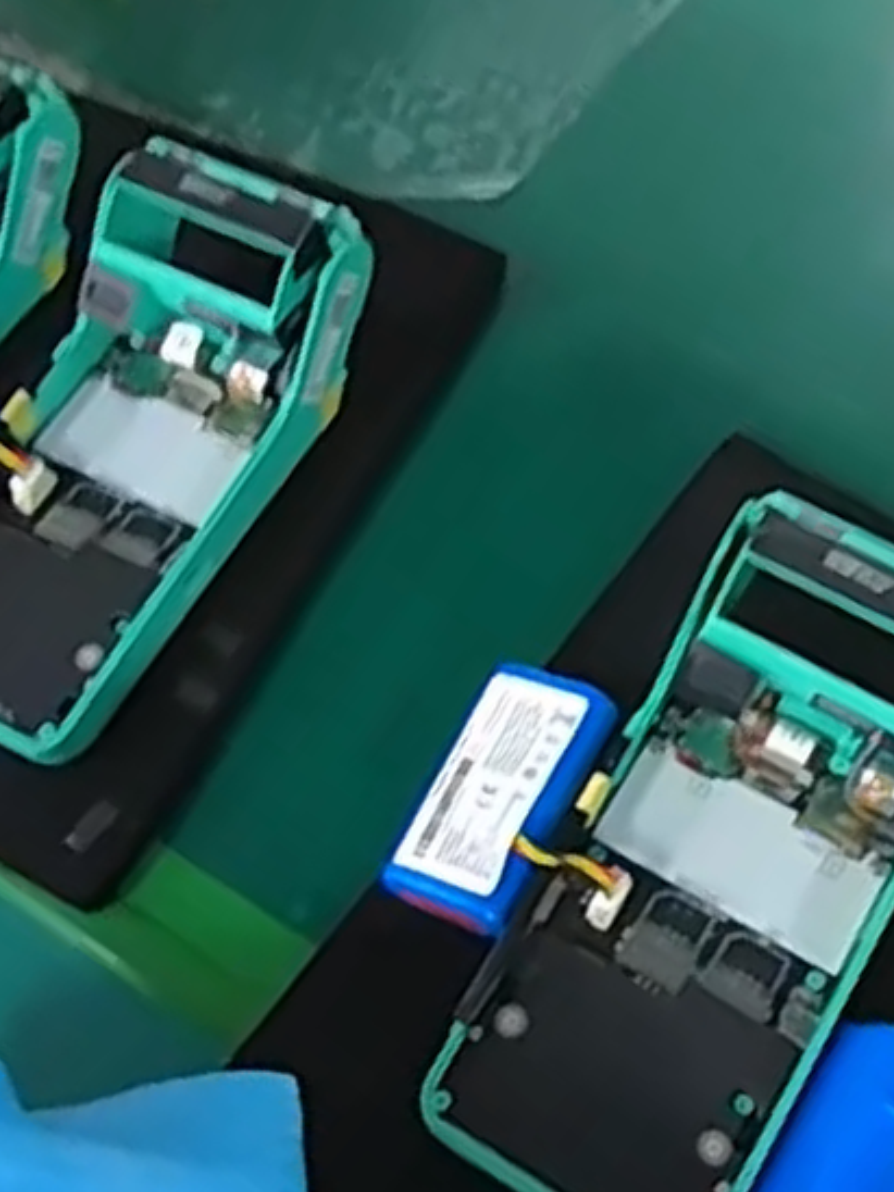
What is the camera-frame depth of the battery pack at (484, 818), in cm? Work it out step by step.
Edges: (568, 677), (436, 914)
Physical size parallel to the image plane ≈ 6.8 cm
Size in the image = √((568 - 436)² + (914 - 677)²) = 271 px
Focal length ≈ 1430 px
Depth = focal length · physical size / size in the image = 1430 · 6.8 / 271 = 35.9 cm
